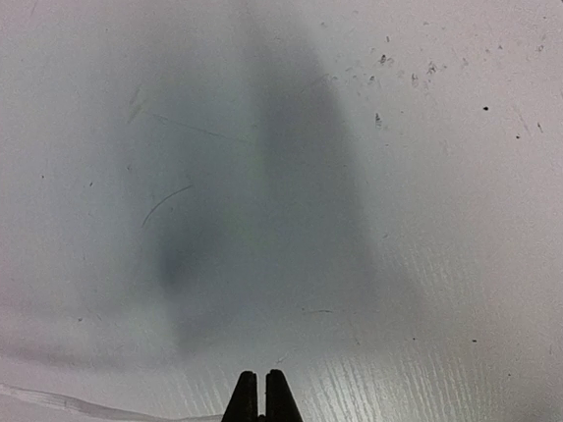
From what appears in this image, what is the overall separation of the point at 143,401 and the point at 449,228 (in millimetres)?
183

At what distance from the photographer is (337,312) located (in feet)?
0.493

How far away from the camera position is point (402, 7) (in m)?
0.157

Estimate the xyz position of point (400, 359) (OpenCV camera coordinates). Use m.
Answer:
(0.058, 0.071, 0.145)

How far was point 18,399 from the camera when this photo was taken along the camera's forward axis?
0.165 metres

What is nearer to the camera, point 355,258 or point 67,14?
point 355,258

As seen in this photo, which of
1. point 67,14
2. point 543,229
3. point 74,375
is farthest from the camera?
point 67,14

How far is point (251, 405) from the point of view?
0.240ft

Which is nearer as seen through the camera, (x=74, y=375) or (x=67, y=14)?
(x=74, y=375)

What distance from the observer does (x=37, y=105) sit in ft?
0.584

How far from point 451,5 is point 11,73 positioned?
12.02 inches

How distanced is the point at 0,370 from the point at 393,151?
0.296m

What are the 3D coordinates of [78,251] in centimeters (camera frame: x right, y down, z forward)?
(-11.4, 2.3, 16.6)

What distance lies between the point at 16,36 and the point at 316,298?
0.966 feet

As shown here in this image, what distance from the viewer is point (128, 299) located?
0.528 feet

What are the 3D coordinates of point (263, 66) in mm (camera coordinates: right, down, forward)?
(-8, -74, 162)

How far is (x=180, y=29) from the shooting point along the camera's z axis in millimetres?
170

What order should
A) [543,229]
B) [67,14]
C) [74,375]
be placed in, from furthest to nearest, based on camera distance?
[67,14] > [74,375] > [543,229]

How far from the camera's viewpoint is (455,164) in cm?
14.9

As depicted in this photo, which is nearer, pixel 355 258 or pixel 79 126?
pixel 355 258

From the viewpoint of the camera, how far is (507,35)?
0.492ft

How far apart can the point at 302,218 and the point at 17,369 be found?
0.220 meters

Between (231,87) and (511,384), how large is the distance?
217 mm
